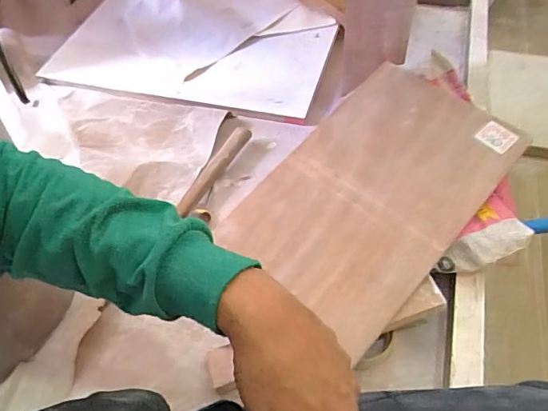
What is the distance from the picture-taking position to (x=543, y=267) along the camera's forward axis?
45.95 inches

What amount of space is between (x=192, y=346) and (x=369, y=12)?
1.920ft

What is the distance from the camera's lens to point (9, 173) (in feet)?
1.094

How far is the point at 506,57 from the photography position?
71.40 inches

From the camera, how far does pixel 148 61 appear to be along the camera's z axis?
102.4 centimetres

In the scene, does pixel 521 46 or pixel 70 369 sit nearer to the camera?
pixel 70 369

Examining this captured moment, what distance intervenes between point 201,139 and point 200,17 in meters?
0.362

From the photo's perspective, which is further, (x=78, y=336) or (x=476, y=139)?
(x=476, y=139)

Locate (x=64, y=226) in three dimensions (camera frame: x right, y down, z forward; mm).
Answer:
(-142, 14, 323)

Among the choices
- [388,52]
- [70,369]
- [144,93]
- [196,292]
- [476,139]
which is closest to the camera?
[196,292]

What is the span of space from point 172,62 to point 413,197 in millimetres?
627

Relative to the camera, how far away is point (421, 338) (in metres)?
0.621

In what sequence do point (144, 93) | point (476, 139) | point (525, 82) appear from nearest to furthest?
point (476, 139)
point (144, 93)
point (525, 82)

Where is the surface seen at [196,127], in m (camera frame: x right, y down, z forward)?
(-0.145, -0.145, 0.889)

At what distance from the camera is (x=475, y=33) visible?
3.601 ft

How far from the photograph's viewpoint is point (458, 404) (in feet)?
1.316

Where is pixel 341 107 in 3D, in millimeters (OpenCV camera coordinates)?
(105, -152, 743)

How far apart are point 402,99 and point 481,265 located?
0.280m

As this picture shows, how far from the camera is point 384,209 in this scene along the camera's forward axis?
0.640 m

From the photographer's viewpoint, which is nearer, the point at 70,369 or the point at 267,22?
the point at 70,369

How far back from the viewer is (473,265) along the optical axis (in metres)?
0.613

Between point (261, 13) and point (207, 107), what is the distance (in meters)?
0.354

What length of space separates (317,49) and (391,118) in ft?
1.348
